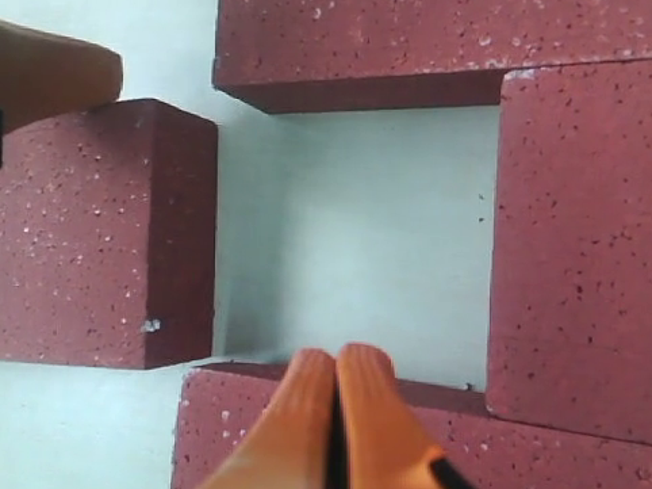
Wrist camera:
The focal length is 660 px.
Prompt: How far laterally do the gripper fingers have to travel to be aligned with the brick seen at column 633, row 285, in centimeters? Roughly is fine. Don't use digits.
Response: right nine centimetres

Prompt: Ignoring left-right and up-down, how far ahead of the fingers along the tool axis is the brick seen at column 633, row 285, in centimeters? Roughly is fine. Don't use digits.
Response: nine centimetres

